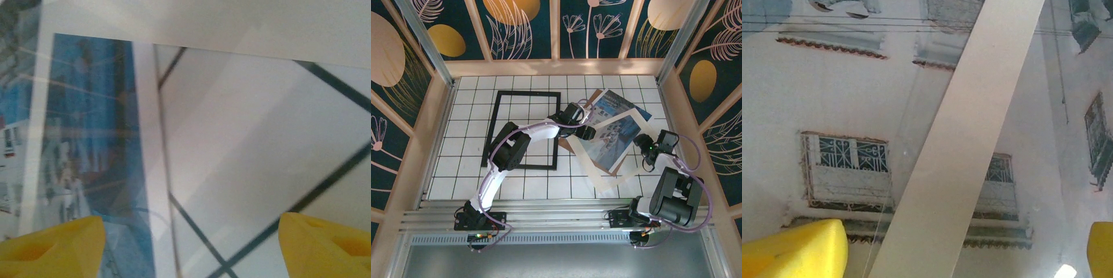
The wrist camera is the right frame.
Question: Robot, is the mat strip @ (970, 111) under 70 mm from your finger tips?
Options: No | Yes
Answer: Yes

